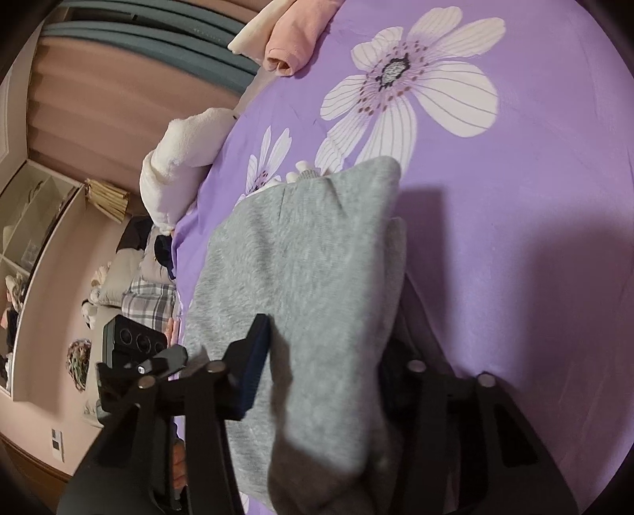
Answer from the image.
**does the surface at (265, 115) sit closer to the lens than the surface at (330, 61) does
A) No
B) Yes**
A)

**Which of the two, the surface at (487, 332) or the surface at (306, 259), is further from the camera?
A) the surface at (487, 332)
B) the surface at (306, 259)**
B)

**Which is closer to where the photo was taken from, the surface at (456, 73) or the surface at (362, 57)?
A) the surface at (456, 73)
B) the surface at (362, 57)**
A)

